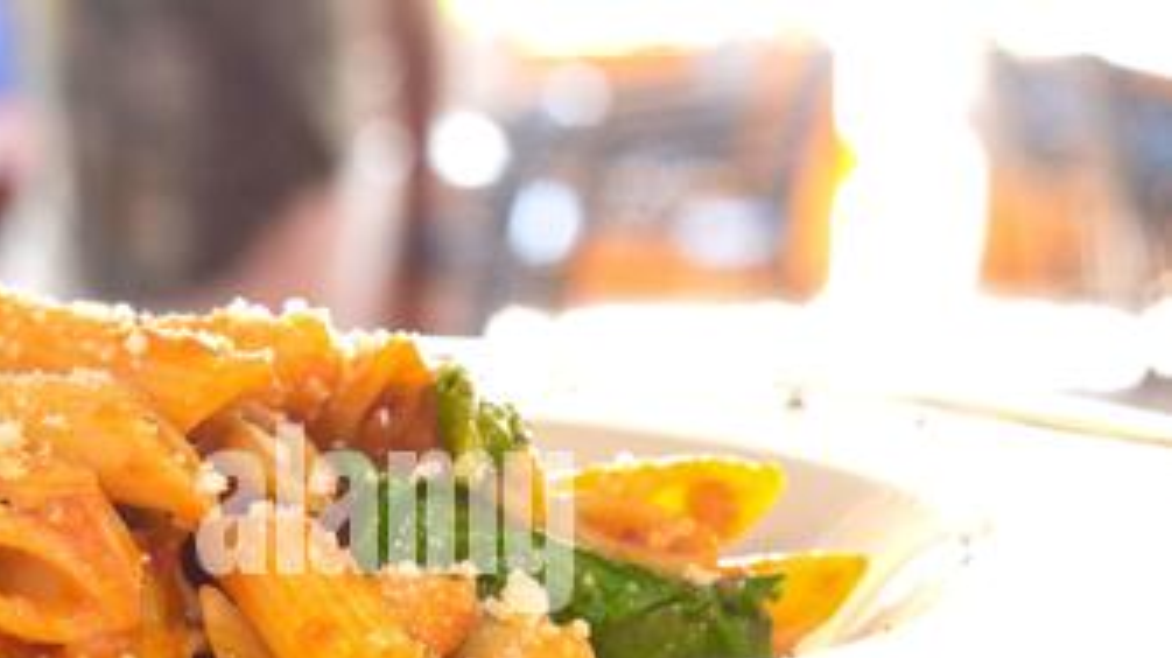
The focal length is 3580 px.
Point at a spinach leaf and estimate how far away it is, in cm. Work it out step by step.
Location: (596, 582)
Edge pixels: (358, 505), (771, 652)
Size in pixels = sqrt((771 - 358)**2 + (652 - 505)**2) = 438 px
True size ~ 5.6 cm
Distance = focal length * true size / size in pixels = 3580 * 5.6 / 438 = 45.8 cm
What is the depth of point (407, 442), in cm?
45.5
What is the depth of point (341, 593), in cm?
42.0
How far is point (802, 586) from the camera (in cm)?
48.0
